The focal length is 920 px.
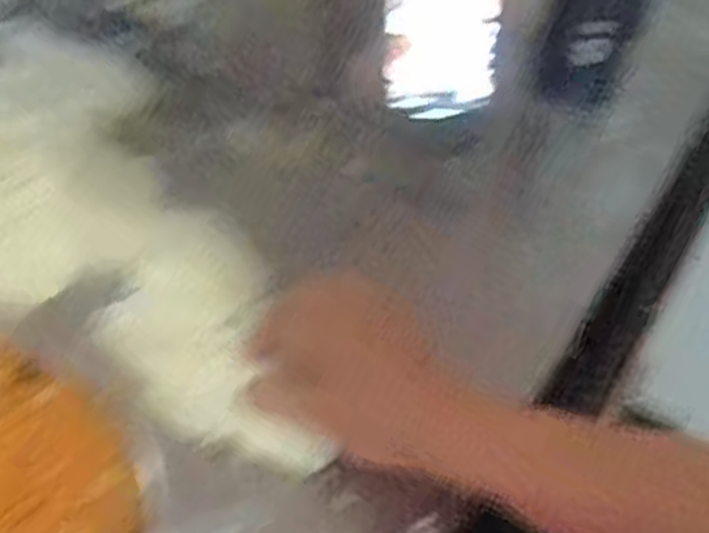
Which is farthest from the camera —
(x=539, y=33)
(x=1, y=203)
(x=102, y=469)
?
(x=539, y=33)

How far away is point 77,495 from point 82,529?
0.020m

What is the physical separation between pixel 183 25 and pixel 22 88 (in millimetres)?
136

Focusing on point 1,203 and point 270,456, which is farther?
point 1,203

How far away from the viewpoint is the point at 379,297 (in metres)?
0.547

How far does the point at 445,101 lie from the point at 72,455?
0.369 m

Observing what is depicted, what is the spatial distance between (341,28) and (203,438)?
0.317 metres

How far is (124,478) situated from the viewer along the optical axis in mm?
404

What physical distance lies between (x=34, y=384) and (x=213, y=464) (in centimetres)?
11.7

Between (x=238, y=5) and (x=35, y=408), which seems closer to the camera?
(x=35, y=408)

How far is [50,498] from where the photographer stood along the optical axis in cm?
40.4

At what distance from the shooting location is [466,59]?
0.660 meters

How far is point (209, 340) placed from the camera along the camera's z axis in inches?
22.13

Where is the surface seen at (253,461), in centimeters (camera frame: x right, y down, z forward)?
(-5.6, 10.9, 51.0)

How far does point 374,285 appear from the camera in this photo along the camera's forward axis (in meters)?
0.551

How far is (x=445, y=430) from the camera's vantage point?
1.550ft

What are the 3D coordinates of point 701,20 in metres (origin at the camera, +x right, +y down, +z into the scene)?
(0.316, -0.224, 0.840)

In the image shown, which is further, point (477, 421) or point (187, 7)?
point (187, 7)

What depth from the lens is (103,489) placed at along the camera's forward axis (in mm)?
399

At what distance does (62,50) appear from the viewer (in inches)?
28.46

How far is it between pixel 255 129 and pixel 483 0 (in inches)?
7.58

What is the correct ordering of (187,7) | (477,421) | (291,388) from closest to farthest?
(477,421)
(291,388)
(187,7)

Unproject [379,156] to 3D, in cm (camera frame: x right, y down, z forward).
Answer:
(1.9, -8.3, 69.2)
